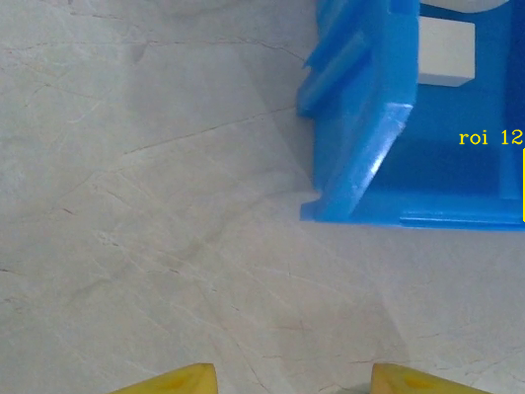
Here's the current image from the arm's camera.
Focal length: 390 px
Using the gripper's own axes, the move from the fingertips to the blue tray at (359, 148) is 2.4 centimeters to the right, 4.1 centimeters up and 6.8 centimeters forward.
